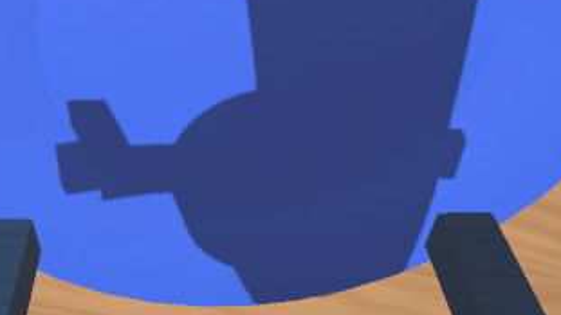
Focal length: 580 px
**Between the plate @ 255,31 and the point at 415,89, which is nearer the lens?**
Should be the plate @ 255,31.

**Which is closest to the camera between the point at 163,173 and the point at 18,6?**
Closer: the point at 18,6

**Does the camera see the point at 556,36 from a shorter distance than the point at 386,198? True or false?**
True

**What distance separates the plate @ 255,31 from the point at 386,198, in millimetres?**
94mm

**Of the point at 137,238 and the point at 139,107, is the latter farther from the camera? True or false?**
False

